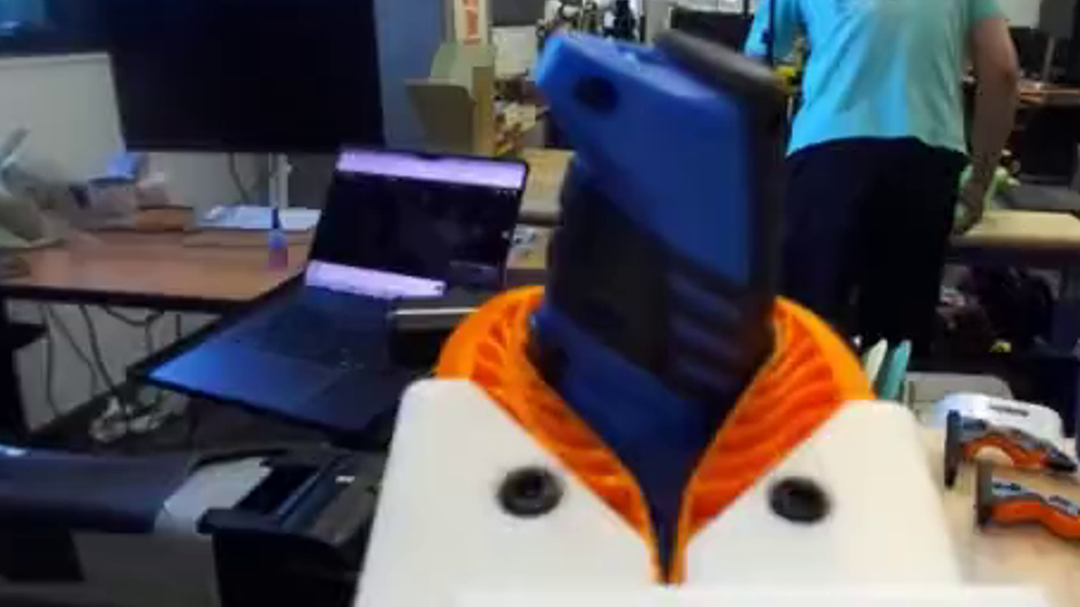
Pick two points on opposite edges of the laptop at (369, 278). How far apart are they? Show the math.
Real size ≈ 38.0 cm
Edges: (255, 408), (476, 158)
Apparent size = √((476 − 255)² + (408 − 158)²) = 334 px
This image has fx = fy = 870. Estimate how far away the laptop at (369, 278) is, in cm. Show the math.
Distance = focal length × real size ÷ apparent size = 870 × 38.0 ÷ 334 = 99.0 cm
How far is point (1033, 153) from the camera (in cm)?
548.4
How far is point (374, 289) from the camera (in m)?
1.10
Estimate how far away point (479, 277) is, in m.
1.05
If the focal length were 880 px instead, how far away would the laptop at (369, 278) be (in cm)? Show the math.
Distance = focal length × real size ÷ apparent size = 880 × 38.0 ÷ 334 = 100.1 cm
